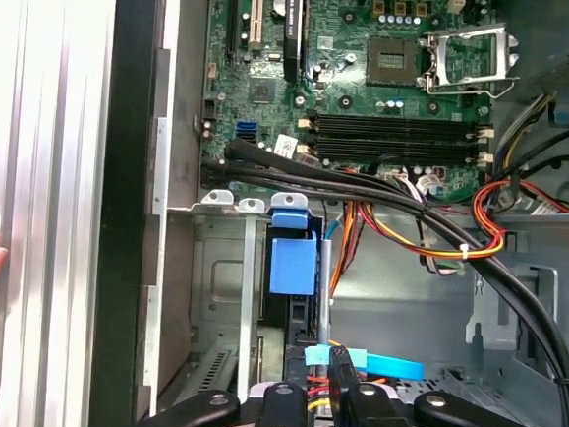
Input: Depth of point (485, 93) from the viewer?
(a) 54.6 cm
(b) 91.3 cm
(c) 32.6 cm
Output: c
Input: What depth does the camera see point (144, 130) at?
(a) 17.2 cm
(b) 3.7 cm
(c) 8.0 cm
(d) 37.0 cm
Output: a
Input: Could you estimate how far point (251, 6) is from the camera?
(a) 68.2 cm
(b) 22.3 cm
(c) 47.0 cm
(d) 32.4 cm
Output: d
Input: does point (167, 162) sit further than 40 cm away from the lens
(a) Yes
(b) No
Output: b
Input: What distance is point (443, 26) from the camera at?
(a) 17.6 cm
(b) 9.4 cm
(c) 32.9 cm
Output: c
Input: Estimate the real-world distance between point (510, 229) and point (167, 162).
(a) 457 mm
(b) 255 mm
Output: b
